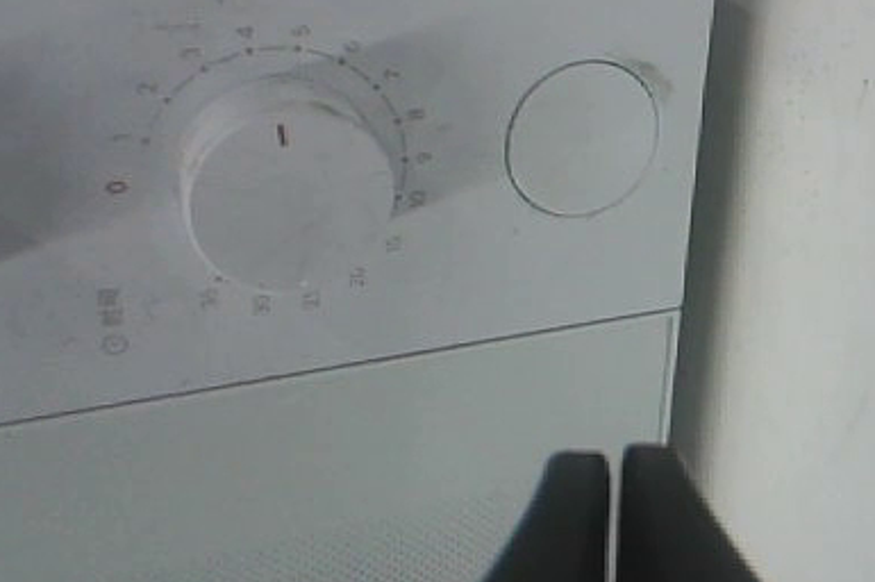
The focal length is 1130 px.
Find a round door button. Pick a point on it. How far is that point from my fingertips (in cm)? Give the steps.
Where the fingertips would meet: pixel (606, 531), depth: about 12.0 cm
Round door button: pixel (585, 142), depth: about 24.3 cm
Forward = object depth - fingertip depth = 24.3 - 12.0 = 12.3 cm
Right of the fingertips: about -0.4 cm
Down from the fingertips: about -5.1 cm
Straight-line distance = sqrt(forward^2 + right^2 + down^2) = sqrt(12.3^2 + (-0.4)^2 + (-5.1)^2) = 13.3 cm
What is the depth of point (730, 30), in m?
0.27
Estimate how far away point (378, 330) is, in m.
0.24
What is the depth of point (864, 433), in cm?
23.7
